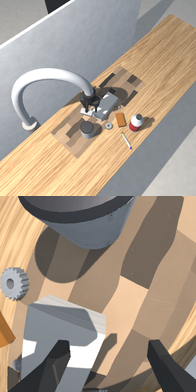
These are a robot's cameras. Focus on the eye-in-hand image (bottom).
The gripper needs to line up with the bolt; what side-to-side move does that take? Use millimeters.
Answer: It's 150 mm to the left.
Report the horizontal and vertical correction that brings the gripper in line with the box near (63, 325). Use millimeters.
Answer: Translate 40 mm to the left and 10 mm up.
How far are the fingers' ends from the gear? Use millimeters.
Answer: My estimate: 134 mm.
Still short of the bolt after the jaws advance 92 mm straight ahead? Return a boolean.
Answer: False
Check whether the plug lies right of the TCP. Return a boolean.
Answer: False
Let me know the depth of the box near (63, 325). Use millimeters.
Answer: I'd estimate 116 mm.
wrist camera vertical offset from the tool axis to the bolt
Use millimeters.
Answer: Move 92 mm down.
